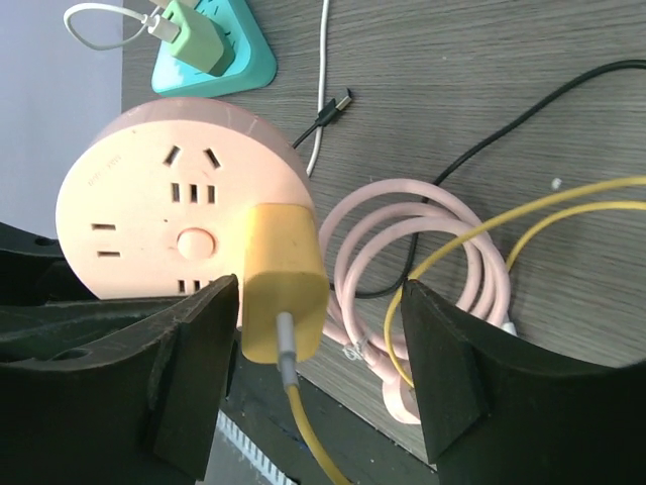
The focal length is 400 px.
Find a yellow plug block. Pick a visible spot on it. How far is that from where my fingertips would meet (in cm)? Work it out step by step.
Where the fingertips would meet: pixel (317, 289), depth ≈ 14.9 cm
Yellow plug block: pixel (286, 278), depth ≈ 12.1 cm
Forward = object depth - fingertip depth = 12.1 - 14.9 = -2.8 cm
Right of the fingertips ≈ -0.9 cm
Down from the fingertips ≈ -0.7 cm
Total distance = sqrt(forward^2 + right^2 + down^2) = sqrt((-2.8)^2 + (-0.9)^2 + (-0.7)^2) = 3.0 cm
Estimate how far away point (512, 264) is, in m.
0.210
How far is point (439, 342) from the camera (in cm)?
10.3
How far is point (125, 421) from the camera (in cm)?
6.9
